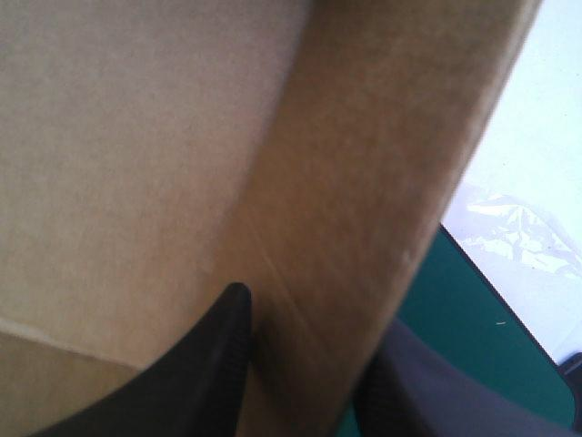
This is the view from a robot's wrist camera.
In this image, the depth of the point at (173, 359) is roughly 8.2 centimetres.
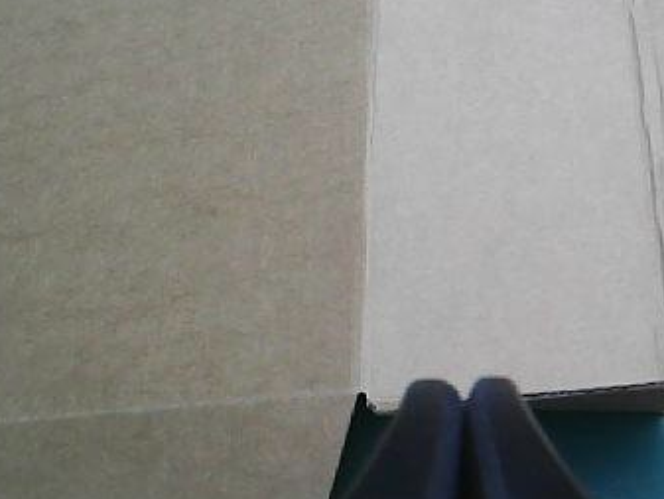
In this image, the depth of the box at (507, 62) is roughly 35.9 centimetres.
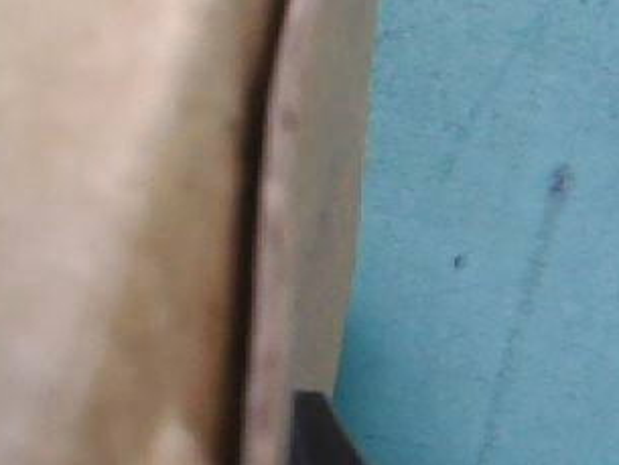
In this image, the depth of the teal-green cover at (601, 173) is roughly 29.9 centimetres.
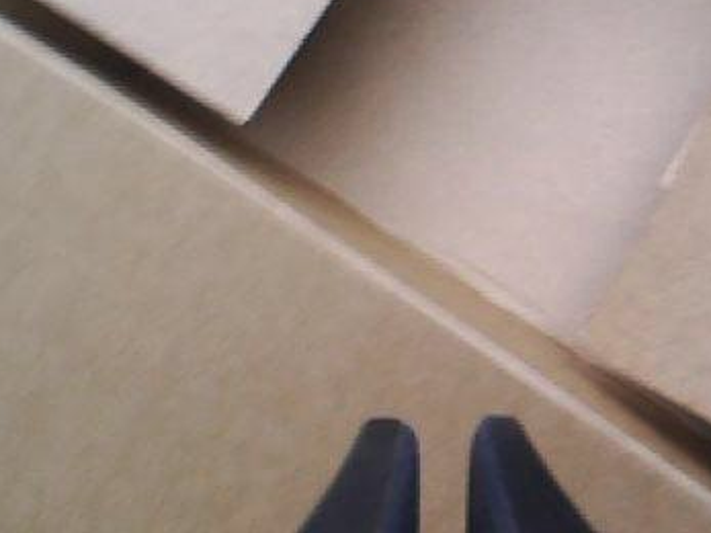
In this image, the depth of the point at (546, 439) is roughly 27.2 centimetres.
